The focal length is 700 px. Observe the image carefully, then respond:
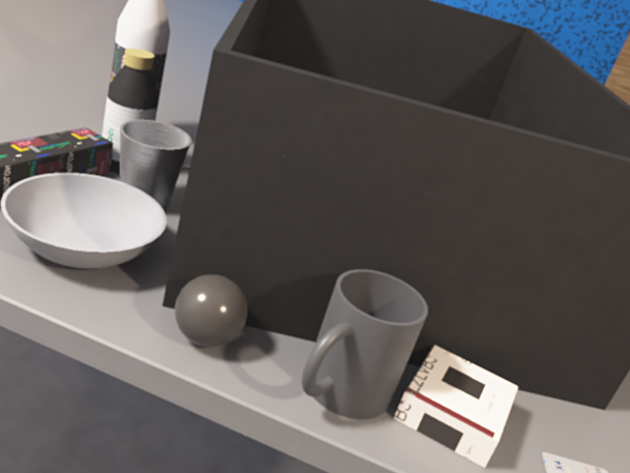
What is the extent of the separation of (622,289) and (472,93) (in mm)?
589

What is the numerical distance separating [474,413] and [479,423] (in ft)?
0.035

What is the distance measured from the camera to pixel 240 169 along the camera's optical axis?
1.715ft

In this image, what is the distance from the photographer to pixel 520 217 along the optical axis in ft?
1.766

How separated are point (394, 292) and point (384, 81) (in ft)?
2.008

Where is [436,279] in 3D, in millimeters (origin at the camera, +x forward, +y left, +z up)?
(565, -98, -35)

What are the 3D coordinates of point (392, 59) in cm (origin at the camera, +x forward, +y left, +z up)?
(107.0, -11.8, 27.0)

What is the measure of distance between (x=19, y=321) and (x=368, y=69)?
2.303 ft

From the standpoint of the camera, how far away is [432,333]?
590 mm

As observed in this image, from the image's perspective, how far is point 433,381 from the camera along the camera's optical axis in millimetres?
544

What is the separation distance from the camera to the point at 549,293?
0.569 metres

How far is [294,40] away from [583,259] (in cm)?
64.2

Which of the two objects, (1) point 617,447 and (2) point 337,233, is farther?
(1) point 617,447

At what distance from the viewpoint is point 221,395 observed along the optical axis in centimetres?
50.9

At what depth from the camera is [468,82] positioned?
108.5 centimetres

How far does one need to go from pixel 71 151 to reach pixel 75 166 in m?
0.018

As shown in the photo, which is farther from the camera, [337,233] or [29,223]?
[29,223]

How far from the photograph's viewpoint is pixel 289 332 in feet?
1.940

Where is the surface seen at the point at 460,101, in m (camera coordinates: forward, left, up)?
(1.100, -0.228, 0.210)

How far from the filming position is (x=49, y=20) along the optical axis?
47.69 inches
